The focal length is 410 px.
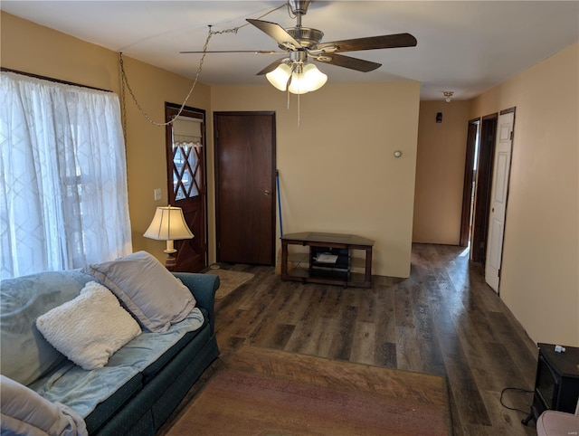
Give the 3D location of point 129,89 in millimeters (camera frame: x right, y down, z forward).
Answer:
(-1451, -1171, 3711)

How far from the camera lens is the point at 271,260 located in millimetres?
5574

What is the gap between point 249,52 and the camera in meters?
3.42

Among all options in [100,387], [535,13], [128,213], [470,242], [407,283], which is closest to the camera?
[100,387]

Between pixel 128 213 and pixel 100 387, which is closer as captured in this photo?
pixel 100 387

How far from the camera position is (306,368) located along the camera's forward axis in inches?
117

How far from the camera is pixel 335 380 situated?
282 cm

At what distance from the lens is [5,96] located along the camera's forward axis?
2.50 meters

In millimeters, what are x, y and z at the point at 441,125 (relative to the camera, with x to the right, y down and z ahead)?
(2532, -1550, 6824)

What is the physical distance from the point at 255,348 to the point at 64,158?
79.8 inches

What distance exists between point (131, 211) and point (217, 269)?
1.88 metres

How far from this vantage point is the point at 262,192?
545 cm

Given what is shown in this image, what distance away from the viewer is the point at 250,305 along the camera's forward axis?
418cm

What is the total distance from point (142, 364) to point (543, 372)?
2274mm

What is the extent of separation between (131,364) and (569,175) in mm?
3143

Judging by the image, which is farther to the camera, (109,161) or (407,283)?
(407,283)

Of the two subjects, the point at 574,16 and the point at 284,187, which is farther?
the point at 284,187

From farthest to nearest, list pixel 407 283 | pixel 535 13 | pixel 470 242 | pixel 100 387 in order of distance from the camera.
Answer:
pixel 470 242, pixel 407 283, pixel 535 13, pixel 100 387

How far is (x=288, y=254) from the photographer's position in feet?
16.8

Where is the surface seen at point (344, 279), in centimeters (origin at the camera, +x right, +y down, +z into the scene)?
(65, 73, 482)

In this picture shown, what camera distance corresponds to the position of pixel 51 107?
283 centimetres

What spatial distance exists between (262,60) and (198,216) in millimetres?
2286

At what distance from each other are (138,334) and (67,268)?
934 millimetres
